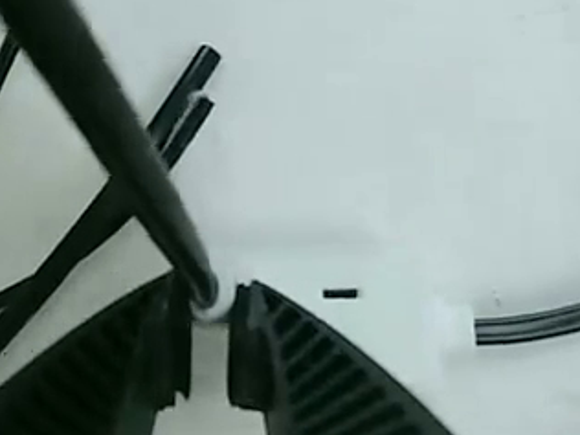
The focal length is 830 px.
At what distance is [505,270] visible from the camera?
0.567ft

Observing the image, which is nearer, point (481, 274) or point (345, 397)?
point (345, 397)

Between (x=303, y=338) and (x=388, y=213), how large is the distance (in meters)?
0.059

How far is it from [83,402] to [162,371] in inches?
0.78

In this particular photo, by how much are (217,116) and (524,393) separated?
8.5cm

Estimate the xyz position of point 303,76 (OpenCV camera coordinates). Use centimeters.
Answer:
(0.3, -3.1, 17.9)

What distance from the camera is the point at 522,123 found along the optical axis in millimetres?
178

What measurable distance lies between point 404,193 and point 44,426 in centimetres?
9.8

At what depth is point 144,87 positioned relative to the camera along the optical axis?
17.9 centimetres

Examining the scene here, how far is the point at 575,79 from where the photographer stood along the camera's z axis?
179 mm

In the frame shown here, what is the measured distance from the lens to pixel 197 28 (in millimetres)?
181

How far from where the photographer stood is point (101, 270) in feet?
0.563

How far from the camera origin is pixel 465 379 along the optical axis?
0.556 feet

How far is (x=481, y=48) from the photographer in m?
0.180

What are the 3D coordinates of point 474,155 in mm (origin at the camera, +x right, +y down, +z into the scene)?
(39, -13, 176)

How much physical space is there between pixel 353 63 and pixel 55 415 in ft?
0.350

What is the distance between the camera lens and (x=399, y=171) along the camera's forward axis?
0.577ft

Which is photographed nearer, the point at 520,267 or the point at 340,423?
the point at 340,423

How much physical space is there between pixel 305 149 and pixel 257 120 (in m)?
0.012

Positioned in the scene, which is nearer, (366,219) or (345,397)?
(345,397)

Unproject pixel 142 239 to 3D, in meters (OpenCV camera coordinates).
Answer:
(-0.031, 0.005, 0.172)
